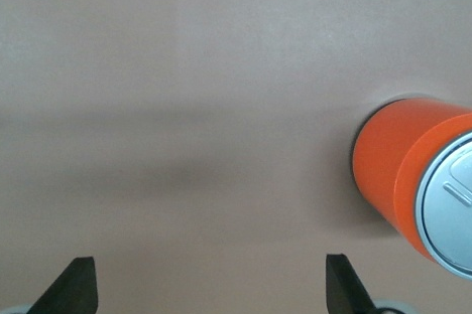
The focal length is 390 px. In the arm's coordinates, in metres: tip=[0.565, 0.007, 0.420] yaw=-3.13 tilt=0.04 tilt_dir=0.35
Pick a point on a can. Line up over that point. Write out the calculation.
Can: pixel (457, 192)
Where the gripper would land: (238, 122)
Gap right in the image ≈ 0.220 m
Gap up in the image ≈ -0.045 m
Image right, in the arm's axes = (cos(yaw), sin(yaw)) = (cos(-3.13), sin(-3.13)) = (-1.000, -0.012)
Image up, in the arm's axes = (-sin(yaw), cos(yaw)) = (0.012, -1.000)
Move = gap right · image right + gap up · image up = 0.220 · (-1.000, -0.012) + (-0.045) · (0.012, -1.000) = (-0.221, 0.042) m
Goal = tip + move = (0.565, 0.007) + (-0.221, 0.042) = (0.344, 0.049) m
Distance to move = √((-0.221)² + 0.042²) = 0.225 m
Already lined up (within 0.02 m)? 0.225 ≥ 0.02, so no
